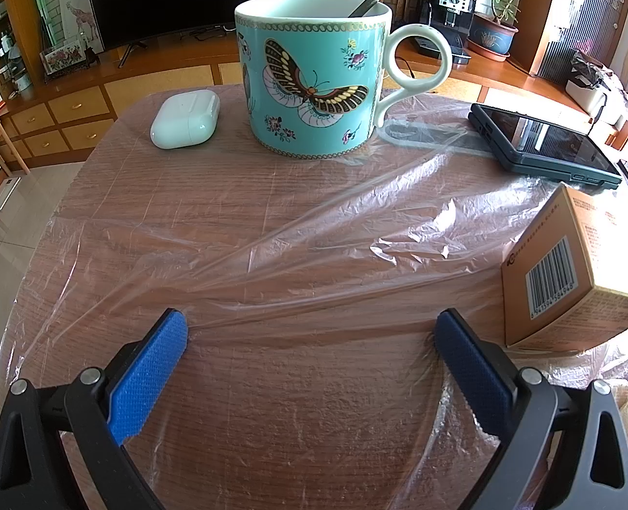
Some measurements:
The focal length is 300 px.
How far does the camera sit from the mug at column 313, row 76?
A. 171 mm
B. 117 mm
B
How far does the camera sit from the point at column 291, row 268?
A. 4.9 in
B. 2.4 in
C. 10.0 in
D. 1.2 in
A
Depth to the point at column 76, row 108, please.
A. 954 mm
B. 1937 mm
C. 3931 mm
A
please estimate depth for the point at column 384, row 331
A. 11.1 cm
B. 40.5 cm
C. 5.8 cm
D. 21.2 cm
A
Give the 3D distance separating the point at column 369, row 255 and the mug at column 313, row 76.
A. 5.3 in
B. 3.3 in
B
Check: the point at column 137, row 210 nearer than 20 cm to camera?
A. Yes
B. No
A
